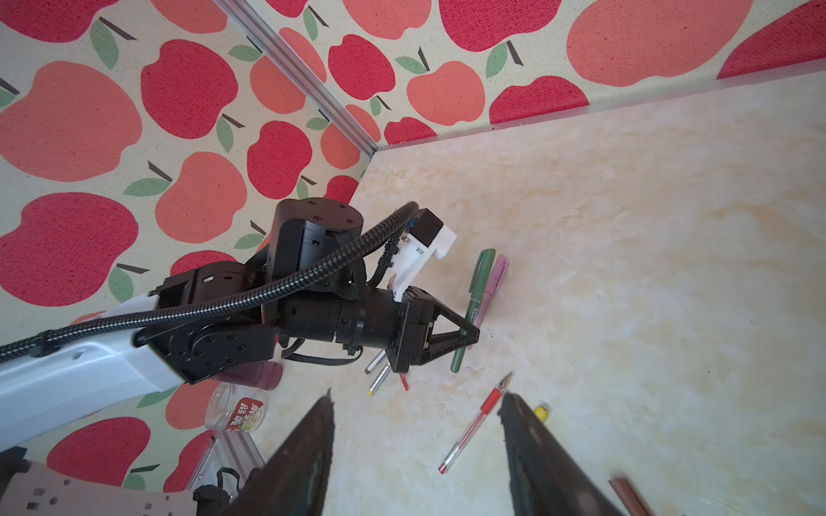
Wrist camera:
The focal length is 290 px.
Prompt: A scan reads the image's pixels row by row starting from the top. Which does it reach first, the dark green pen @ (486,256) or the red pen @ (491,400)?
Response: The dark green pen.

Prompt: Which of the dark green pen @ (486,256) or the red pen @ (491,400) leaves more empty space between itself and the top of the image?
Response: The red pen.

